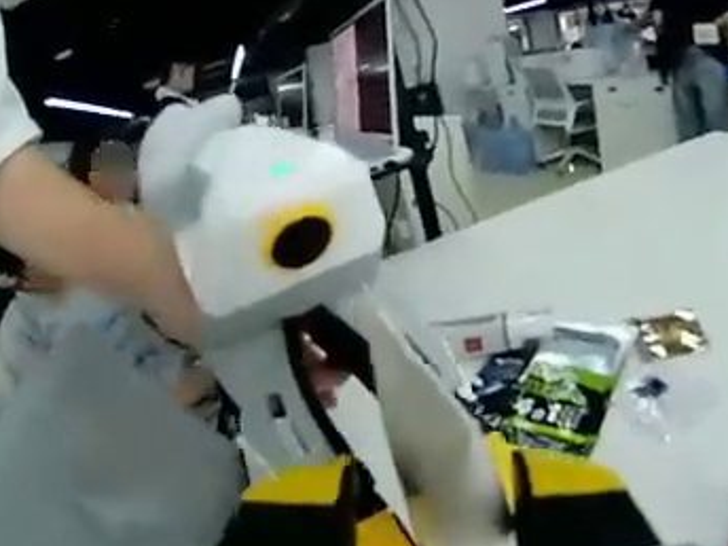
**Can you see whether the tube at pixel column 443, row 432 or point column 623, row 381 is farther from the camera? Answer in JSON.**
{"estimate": "point column 623, row 381"}

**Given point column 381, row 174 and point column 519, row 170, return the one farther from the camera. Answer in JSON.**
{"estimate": "point column 519, row 170"}

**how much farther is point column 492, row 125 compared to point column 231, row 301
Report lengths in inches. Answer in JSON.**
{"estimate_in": 143.3}

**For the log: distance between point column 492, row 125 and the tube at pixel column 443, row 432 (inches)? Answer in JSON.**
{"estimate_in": 161.4}

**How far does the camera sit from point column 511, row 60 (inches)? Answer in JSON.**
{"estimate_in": 134.7}

